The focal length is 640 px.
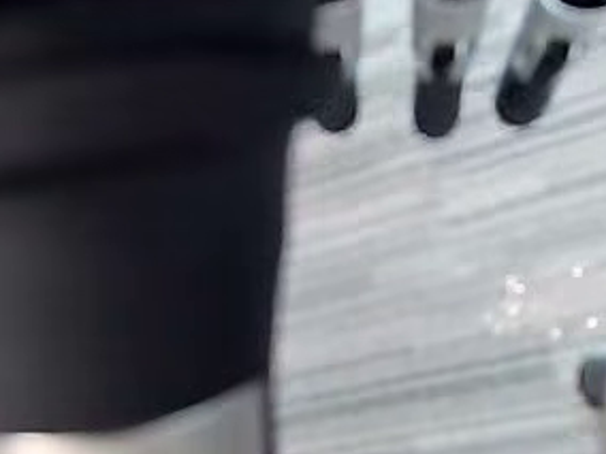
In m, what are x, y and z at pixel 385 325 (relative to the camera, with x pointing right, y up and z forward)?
(0.087, -0.104, 0.672)

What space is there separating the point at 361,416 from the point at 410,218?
217mm

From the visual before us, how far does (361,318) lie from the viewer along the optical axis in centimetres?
68.7

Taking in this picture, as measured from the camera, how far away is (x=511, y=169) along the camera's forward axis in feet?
2.16

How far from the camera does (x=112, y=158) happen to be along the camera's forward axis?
0.05 metres

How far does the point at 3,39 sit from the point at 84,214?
1.3cm

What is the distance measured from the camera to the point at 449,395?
623mm

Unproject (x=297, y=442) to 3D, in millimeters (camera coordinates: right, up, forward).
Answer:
(-6, -231, 681)

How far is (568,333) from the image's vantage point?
23.19 inches

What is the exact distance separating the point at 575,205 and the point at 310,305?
0.30m

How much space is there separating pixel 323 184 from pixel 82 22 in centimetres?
70.9

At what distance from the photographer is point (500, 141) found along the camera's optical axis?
0.67 m

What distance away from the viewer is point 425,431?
62.3 cm

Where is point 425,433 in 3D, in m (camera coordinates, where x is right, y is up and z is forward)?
(0.121, -0.205, 0.623)

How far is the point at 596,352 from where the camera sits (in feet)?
1.88

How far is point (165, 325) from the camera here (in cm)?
5.2
